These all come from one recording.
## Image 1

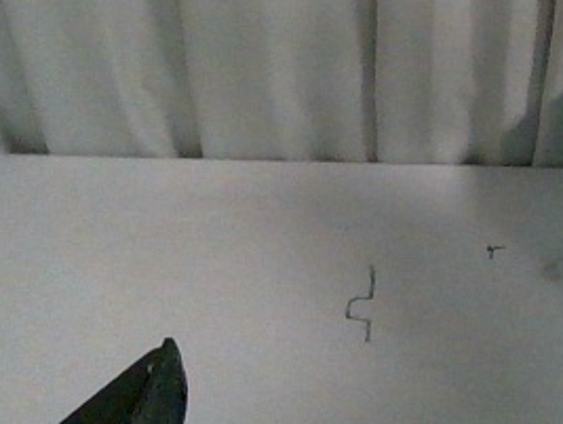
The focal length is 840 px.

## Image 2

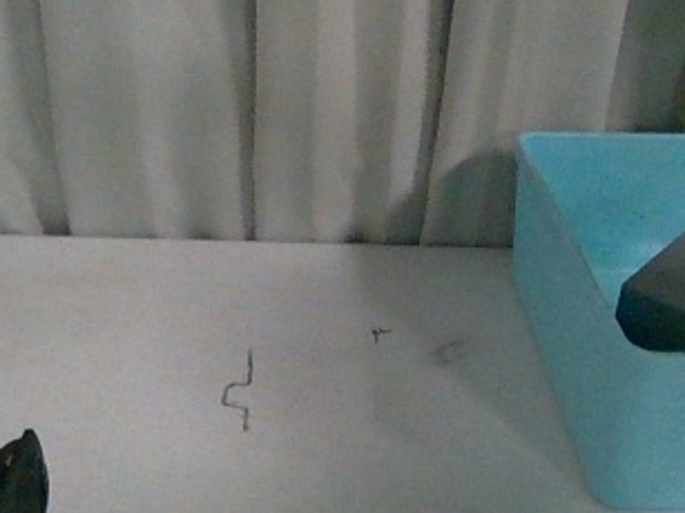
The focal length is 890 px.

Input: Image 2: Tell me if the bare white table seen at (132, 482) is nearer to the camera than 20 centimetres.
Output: No
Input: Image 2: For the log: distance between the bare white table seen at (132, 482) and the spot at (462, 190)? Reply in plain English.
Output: I get 30.4 centimetres.
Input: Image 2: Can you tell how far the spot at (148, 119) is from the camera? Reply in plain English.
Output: Around 59.0 centimetres.
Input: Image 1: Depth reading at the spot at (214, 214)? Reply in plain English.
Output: Looks like 60.9 centimetres.
